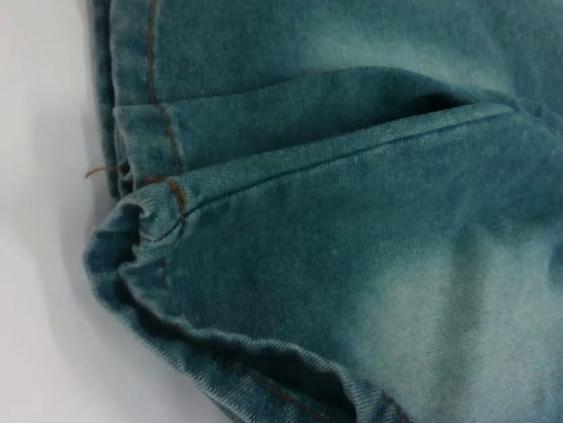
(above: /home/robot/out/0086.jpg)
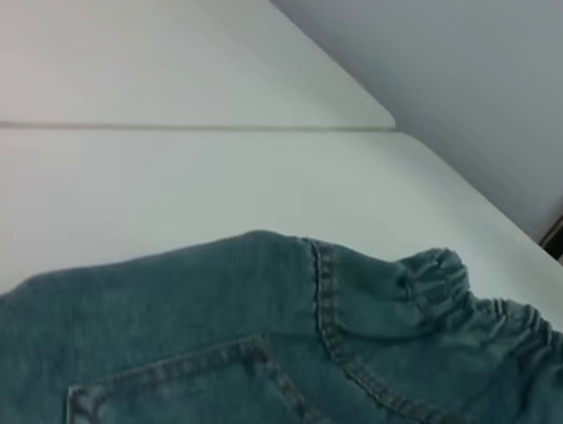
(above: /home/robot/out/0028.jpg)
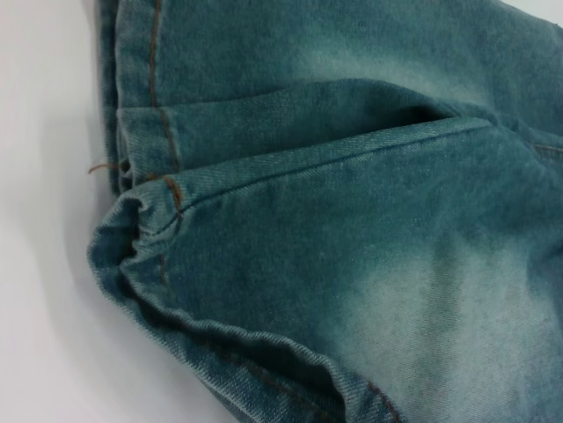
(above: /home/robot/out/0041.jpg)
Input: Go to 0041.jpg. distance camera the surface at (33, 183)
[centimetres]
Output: 17.7 centimeters.
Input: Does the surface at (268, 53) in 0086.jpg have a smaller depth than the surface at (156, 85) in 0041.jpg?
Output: No.
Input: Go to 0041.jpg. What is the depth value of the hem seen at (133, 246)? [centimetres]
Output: 18.1 centimeters.
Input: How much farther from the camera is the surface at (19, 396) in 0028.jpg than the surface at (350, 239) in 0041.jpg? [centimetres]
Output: 8.0 centimeters.
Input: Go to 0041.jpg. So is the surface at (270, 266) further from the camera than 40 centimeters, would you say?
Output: No.
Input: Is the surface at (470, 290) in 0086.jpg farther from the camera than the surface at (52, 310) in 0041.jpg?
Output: Yes.
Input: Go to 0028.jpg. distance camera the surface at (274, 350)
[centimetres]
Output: 41.3 centimeters.
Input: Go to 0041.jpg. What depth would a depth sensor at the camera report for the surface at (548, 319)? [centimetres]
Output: 31.5 centimeters.
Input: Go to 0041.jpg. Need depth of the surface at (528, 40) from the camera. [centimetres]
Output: 37.3 centimeters.
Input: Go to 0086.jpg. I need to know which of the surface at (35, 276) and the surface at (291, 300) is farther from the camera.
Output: The surface at (291, 300).
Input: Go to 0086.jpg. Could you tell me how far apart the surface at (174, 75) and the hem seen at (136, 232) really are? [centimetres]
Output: 6.3 centimeters.
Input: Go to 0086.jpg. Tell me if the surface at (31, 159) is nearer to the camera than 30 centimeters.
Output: Yes.
